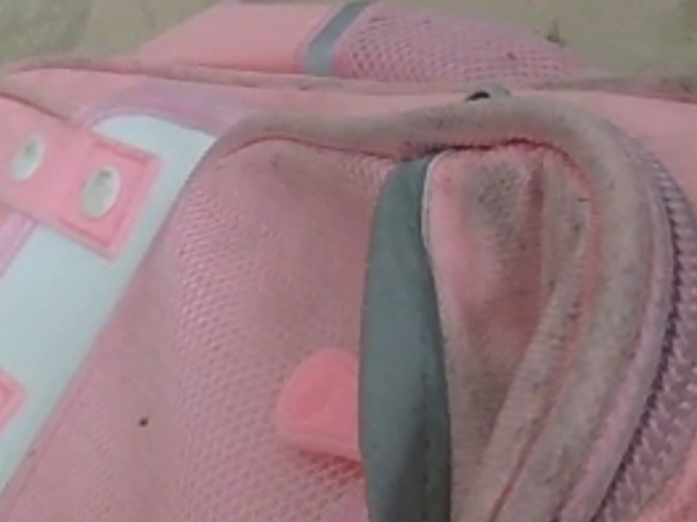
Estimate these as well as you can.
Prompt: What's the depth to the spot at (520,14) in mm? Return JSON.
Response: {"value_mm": 411}

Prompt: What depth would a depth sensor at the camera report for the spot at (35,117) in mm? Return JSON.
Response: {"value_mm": 285}

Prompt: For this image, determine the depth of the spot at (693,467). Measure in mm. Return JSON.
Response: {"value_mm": 94}

